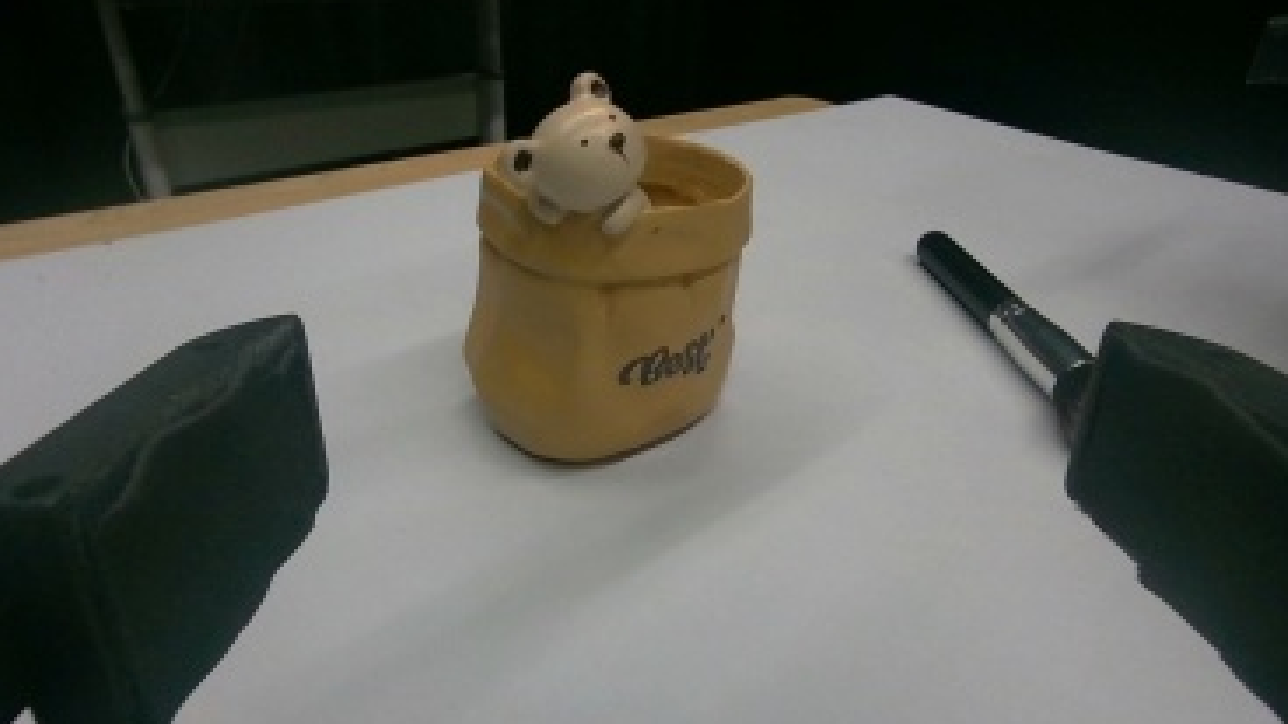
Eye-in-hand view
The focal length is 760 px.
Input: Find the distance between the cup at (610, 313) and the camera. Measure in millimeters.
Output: Roughly 201 mm
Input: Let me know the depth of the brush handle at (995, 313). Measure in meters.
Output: Roughly 0.302 m
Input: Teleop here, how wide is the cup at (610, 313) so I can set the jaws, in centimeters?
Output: Roughly 7.3 cm
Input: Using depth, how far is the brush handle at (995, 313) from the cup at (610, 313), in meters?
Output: Roughly 0.180 m
